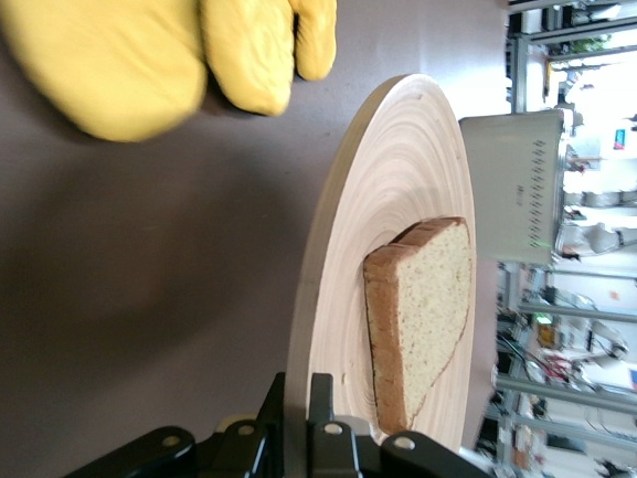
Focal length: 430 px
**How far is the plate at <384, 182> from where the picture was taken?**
Approximately 22.4 centimetres

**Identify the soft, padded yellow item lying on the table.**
It looks like a yellow oven mitt or padded glove.

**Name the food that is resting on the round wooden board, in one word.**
Bread

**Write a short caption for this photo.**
Robot gripper at a round wooden board with bread

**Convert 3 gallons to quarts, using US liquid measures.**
3 US gallons is equal to 12 US quarts.

